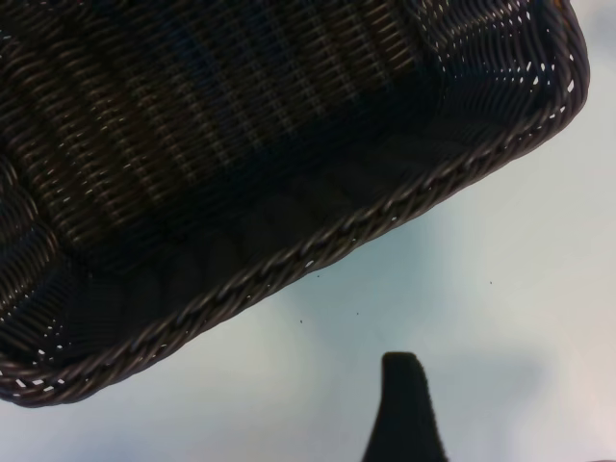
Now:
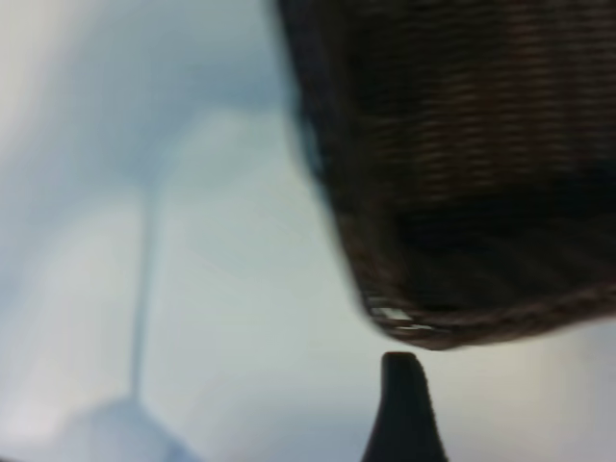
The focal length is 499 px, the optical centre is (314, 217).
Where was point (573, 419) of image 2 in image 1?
[316, 370]
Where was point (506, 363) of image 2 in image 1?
[245, 342]
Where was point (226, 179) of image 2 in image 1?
out of view
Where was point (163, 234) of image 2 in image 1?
out of view
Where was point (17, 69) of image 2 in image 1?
out of view
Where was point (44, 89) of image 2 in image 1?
out of view
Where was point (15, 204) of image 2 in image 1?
out of view
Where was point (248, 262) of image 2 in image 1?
out of view
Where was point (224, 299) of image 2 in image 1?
out of view
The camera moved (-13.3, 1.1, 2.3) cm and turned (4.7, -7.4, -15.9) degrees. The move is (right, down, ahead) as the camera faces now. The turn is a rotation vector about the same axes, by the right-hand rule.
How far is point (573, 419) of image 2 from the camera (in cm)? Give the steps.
In image 1: (316, 370)
Lens distortion: small
With the camera's turn undone = (316, 370) rotated by (-4.7, 7.4, 15.9) degrees = (332, 420)
Parallax in x = 332 - 573 = -241 px
Pixels from centre = 332 - 314 = 18 px
Depth = (focal length × move right - pixels from centre × move ahead) / parallax = (499 × (-13.3) - 18 × 2.3) / (-241) = (-6636.7 - 41.4) / (-241) = -6678.1 / (-241) = 27.7 cm
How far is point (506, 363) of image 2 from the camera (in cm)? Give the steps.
In image 1: (245, 342)
Lens distortion: small
With the camera's turn undone = (245, 342) rotated by (-4.7, 7.4, 15.9) degrees = (271, 369)
Parallax in x = 271 - 506 = -235 px
Pixels from centre = 271 - 314 = -43 px
Depth = (focal length × move right - pixels from centre × move ahead) / parallax = (499 × (-13.3) - (-43) × 2.3) / (-235) = (-6636.7 - (-98.9)) / (-235) = -6537.8 / (-235) = 27.8 cm
